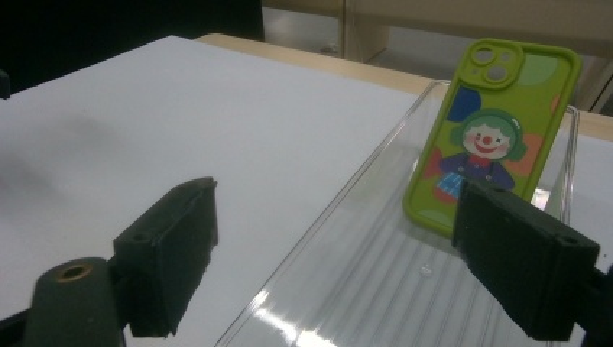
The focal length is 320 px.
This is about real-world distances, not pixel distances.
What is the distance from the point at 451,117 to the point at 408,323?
0.16 meters

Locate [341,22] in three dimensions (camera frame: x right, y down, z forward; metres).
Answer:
(0.193, -0.825, 1.706)

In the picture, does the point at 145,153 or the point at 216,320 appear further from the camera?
the point at 145,153

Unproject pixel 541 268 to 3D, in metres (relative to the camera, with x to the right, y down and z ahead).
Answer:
(0.050, 0.020, 0.067)

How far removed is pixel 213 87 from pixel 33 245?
277 millimetres

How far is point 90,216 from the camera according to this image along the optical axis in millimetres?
270

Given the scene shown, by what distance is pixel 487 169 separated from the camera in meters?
0.23

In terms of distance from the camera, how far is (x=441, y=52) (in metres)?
2.06

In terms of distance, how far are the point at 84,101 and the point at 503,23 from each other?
1552 mm

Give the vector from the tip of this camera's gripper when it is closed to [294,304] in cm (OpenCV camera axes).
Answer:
(-1.7, 7.8, 9.0)

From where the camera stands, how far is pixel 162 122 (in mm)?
381

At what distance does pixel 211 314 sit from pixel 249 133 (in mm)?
205

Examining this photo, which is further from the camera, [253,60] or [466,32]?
[466,32]

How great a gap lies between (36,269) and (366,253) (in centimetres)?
24.4

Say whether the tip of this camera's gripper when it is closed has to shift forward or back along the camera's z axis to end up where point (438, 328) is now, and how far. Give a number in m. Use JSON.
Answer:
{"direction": "forward", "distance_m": 0.072}

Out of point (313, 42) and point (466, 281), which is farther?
point (313, 42)

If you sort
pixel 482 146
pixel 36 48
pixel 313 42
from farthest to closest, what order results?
pixel 313 42 > pixel 36 48 > pixel 482 146

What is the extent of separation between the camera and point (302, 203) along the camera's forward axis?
0.886 feet

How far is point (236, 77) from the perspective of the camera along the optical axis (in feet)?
1.52

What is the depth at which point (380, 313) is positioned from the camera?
0.19m

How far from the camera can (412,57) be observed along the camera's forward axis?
2032 mm

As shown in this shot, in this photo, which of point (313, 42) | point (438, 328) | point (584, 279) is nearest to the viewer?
point (584, 279)

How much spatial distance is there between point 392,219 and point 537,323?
0.18m

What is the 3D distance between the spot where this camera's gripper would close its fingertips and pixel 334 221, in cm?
14.5

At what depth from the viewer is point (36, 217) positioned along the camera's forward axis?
0.27 meters

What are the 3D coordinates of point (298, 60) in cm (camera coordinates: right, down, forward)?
(-1.4, -19.6, 54.0)

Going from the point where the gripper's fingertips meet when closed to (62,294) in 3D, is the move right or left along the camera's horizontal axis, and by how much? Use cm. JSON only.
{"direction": "left", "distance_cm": 5.1}
